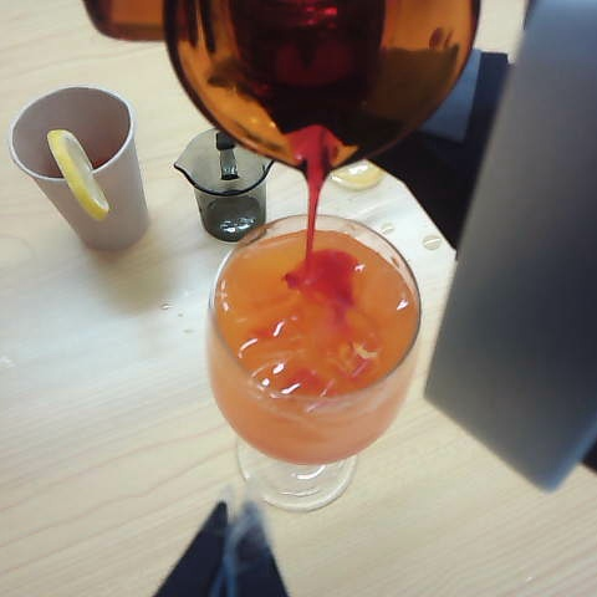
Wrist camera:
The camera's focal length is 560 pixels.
Relative to where the hand is now, is the lemon slice at (74, 164) left or right?
a: right
b: left
Answer: b
What's the camera's distance to the white paper cup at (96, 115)?
a: 0.370 m
b: 0.094 m
c: 0.187 m
d: 0.733 m
Answer: a
distance left right from fingers to the white paper cup?
a: 0.119 m right
b: 0.119 m left
Answer: b
